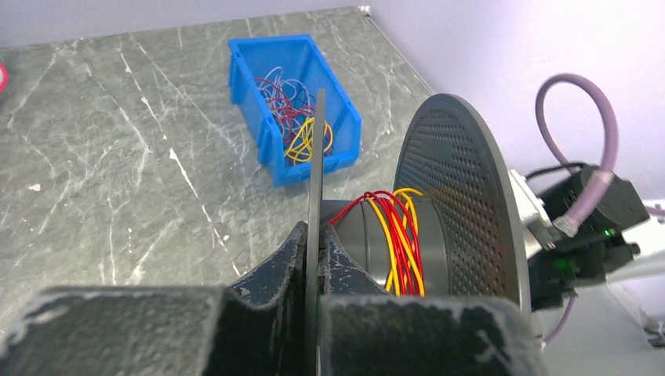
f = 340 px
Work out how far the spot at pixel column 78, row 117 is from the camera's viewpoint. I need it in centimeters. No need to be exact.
52 cm
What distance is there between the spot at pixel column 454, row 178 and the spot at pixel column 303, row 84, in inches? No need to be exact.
22 in
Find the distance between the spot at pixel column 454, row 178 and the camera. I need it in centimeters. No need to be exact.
15 cm
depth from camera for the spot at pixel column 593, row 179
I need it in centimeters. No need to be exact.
26 cm
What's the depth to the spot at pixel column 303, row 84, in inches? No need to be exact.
26 in
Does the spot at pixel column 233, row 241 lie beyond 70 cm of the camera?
no
